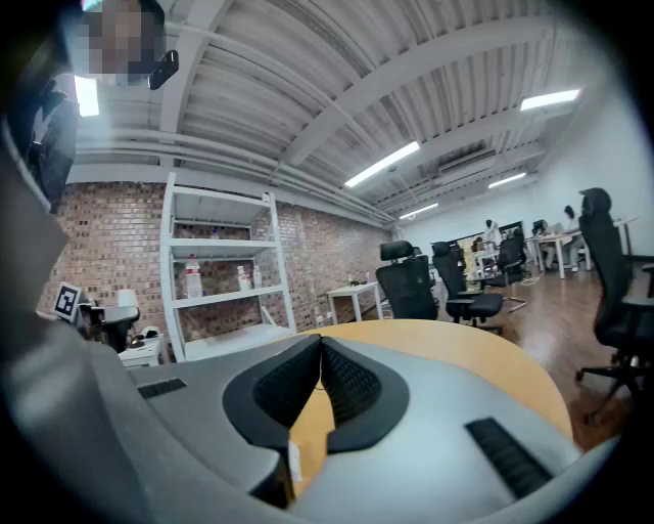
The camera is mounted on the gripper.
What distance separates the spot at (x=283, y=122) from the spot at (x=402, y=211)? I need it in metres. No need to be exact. I'd say 3.89 m.
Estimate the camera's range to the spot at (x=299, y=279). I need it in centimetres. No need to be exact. Looks like 224 cm.
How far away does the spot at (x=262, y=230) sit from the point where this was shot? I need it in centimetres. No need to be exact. Approximately 195 cm.
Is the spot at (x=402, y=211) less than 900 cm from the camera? yes
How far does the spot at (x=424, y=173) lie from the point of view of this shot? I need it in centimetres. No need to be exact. It's 286 cm away.
